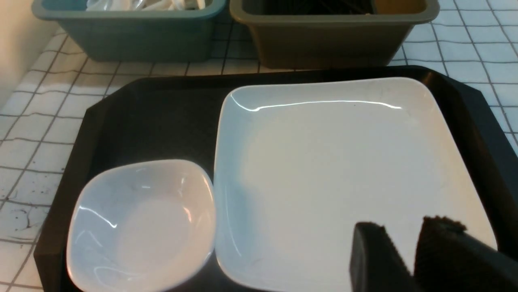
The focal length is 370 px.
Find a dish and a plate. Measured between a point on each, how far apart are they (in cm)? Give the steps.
Dish: at (141, 223), depth ≈ 35.4 cm
Plate: at (344, 170), depth ≈ 38.9 cm
Offset across the image ≈ 20.8 cm
Depth offset = 38.9 - 35.4 = 3.5 cm
Total distance = sqrt(offset across the image^2 + depth offset^2) = sqrt(20.8^2 + 3.5^2) = 21.1 cm
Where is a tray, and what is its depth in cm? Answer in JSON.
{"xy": [161, 122], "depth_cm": 44.0}
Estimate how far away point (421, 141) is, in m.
0.409
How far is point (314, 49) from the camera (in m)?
0.455
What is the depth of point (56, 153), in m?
0.417
